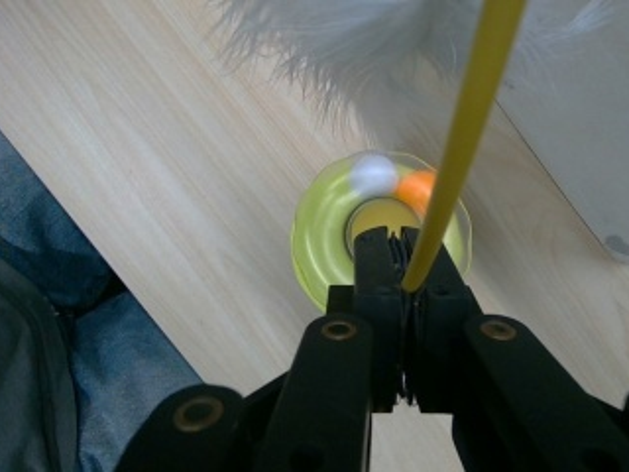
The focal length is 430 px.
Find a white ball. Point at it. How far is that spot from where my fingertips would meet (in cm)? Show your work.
Where the fingertips would meet: at (390, 260), depth ≈ 11.2 cm
White ball: at (374, 176), depth ≈ 17.2 cm
Ahead = object depth - fingertip depth = 17.2 - 11.2 = 6.0 cm
Right of the fingertips ≈ -0.2 cm
Down from the fingertips ≈ -3.0 cm
Distance = √(ahead² + right² + down²) = √(6.0² + (-0.2)² + (-3.0)²) = 6.7 cm
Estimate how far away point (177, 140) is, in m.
0.288
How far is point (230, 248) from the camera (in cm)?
29.0
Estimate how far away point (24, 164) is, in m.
0.317
